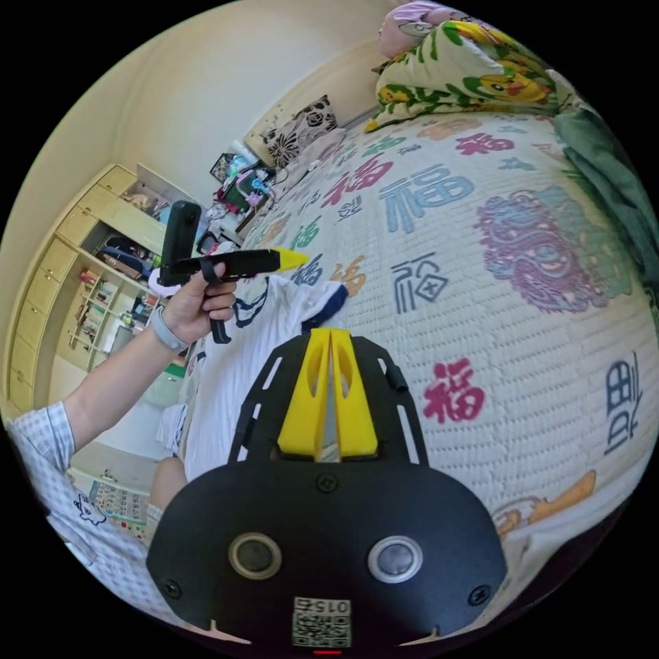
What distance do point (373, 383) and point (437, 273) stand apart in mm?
132

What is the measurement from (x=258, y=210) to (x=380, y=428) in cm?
170.5

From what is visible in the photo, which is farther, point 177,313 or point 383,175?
point 383,175

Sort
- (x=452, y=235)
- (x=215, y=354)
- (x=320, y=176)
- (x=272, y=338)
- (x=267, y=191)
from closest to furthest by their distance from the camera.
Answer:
1. (x=452, y=235)
2. (x=272, y=338)
3. (x=215, y=354)
4. (x=320, y=176)
5. (x=267, y=191)

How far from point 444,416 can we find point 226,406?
360 millimetres

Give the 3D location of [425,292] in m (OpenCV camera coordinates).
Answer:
(0.084, -0.038, 0.157)

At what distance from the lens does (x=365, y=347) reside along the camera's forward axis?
0.331ft

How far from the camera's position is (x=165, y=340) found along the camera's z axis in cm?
21.2

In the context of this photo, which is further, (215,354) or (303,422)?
(215,354)

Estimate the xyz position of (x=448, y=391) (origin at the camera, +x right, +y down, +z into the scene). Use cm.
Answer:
(8.2, 3.9, 11.6)

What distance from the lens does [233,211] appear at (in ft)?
4.94

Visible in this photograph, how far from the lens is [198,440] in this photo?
1.236 feet

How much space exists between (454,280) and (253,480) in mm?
184

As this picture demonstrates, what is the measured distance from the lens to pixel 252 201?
1310 mm

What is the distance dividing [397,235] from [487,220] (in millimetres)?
104

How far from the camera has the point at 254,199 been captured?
129.4 centimetres

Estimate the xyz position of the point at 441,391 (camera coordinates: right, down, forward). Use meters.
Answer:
(0.078, 0.040, 0.120)

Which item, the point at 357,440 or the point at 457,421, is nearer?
the point at 357,440

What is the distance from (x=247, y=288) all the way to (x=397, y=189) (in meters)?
0.44

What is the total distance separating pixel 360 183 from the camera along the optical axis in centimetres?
33.2

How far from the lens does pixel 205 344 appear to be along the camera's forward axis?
619 mm

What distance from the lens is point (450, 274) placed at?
0.15 metres

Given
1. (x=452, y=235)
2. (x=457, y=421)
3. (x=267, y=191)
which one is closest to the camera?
(x=457, y=421)
